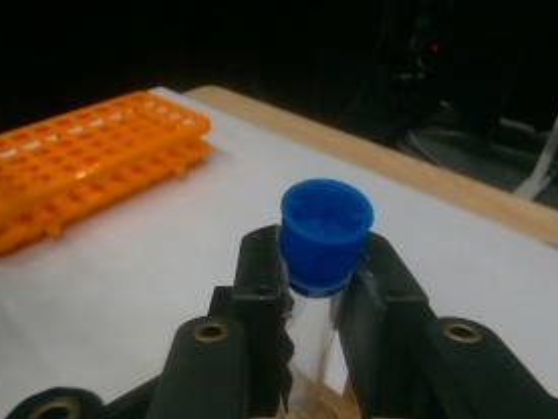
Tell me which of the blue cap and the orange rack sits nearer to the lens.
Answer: the blue cap
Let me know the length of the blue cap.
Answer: 2cm
